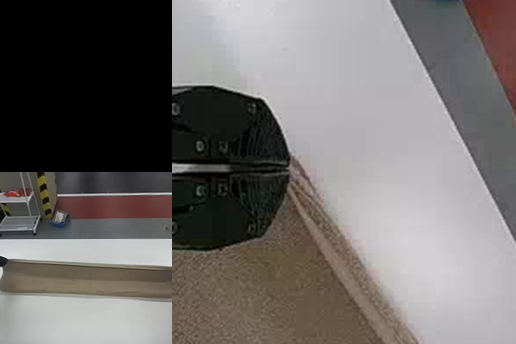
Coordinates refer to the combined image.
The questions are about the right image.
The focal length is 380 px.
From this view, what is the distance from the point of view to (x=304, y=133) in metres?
0.31

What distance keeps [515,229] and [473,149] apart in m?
0.52

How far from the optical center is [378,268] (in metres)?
0.34

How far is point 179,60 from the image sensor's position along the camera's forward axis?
0.27 m

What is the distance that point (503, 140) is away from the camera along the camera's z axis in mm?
1902

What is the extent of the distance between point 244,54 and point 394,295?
0.776 feet

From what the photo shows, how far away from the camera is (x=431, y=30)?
166.5 centimetres

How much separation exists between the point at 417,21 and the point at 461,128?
51.4 cm

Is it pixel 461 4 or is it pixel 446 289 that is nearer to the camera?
pixel 446 289

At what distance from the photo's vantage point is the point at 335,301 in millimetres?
311

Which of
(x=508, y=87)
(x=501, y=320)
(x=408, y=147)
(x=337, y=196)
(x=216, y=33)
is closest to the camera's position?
(x=216, y=33)

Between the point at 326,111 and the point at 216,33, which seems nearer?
the point at 216,33

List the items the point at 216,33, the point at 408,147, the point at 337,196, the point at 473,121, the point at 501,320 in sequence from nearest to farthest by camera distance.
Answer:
the point at 216,33
the point at 337,196
the point at 408,147
the point at 501,320
the point at 473,121

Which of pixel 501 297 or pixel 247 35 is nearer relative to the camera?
pixel 247 35

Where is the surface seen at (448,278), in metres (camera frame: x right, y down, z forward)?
(0.110, 0.113, 0.387)

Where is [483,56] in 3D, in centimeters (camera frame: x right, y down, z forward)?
(73.5, -61.2, 189.5)

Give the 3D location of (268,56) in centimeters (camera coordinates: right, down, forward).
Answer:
(-5.5, -8.8, 30.1)

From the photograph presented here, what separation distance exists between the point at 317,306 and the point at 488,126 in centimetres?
175.2

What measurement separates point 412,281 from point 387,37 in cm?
24.1

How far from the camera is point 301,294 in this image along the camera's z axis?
295 mm

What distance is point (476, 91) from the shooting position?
1819mm

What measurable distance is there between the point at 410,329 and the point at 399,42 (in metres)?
0.28

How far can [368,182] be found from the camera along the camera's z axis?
342mm
